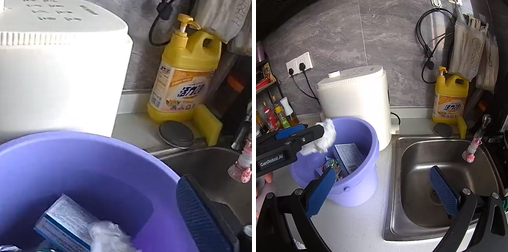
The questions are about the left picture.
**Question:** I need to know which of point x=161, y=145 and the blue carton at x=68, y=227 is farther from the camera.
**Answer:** point x=161, y=145

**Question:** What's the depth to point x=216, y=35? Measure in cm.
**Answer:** 50.7 centimeters

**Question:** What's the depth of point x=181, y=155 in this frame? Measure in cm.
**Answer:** 53.3 centimeters

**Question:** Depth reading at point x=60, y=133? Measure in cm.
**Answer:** 23.6 centimeters

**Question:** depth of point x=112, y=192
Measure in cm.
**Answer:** 26.9 centimeters

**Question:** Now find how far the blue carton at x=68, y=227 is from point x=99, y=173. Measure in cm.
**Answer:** 6.9 centimeters

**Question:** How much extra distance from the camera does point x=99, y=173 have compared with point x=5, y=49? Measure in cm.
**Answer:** 7.8 centimeters

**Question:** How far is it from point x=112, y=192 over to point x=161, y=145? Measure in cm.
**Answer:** 27.5 centimeters

